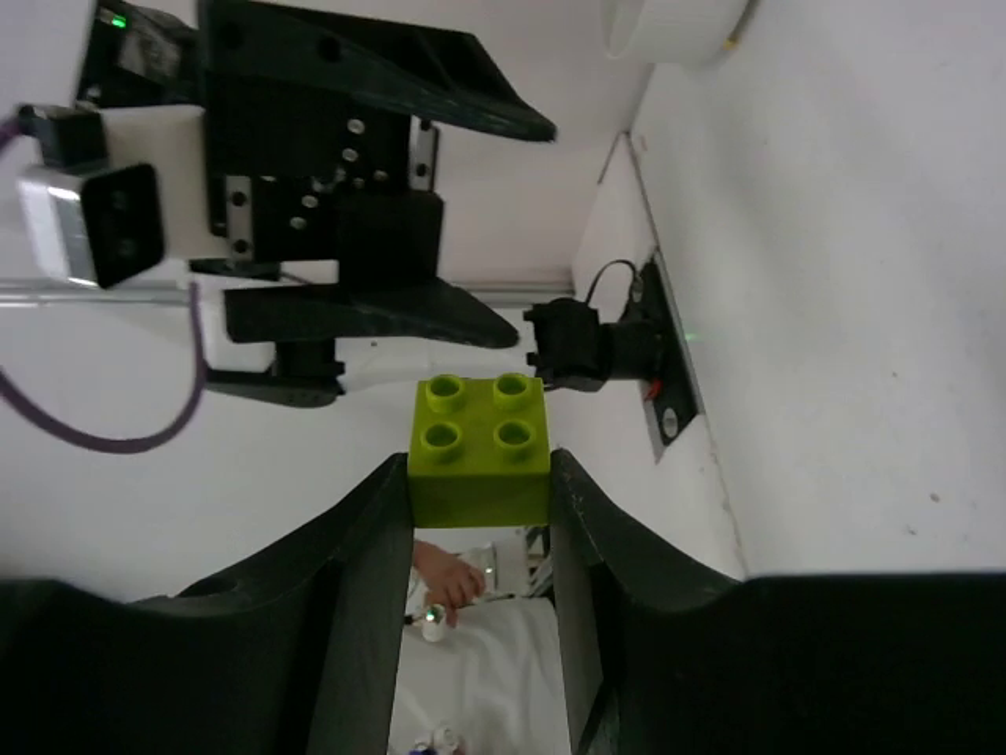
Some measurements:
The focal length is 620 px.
Q: Planning a pinch grasp on the lime-green lego seen at (480, 463): how wide is it?
A: 3.2 centimeters
B: 1.6 centimeters
C: 6.3 centimeters
D: 0.8 centimeters
A: A: 3.2 centimeters
Q: Estimate the camera's range to the lime-green lego seen at (480, 463).
A: 3.3 centimeters
B: 6.8 centimeters
C: 1.6 centimeters
D: 14.1 centimeters
A: D: 14.1 centimeters
